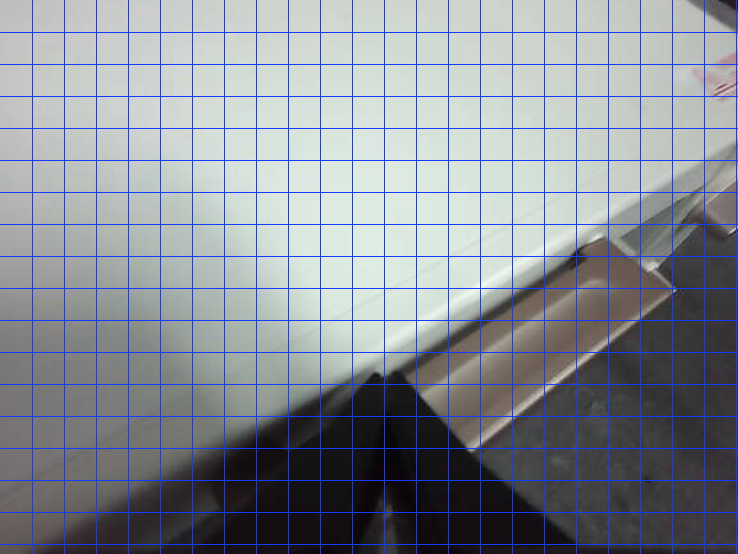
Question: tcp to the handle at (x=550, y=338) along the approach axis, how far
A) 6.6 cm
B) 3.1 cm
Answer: B)

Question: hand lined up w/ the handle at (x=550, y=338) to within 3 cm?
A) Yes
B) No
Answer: B)

